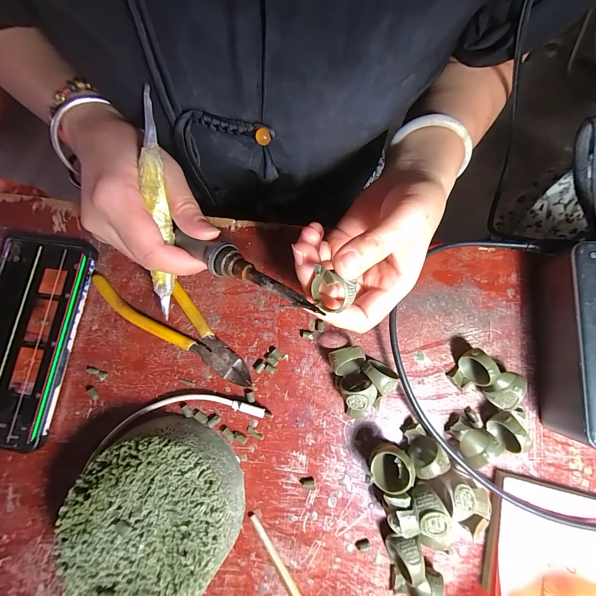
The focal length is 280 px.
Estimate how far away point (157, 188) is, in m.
0.190
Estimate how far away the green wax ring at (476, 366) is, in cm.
20.7
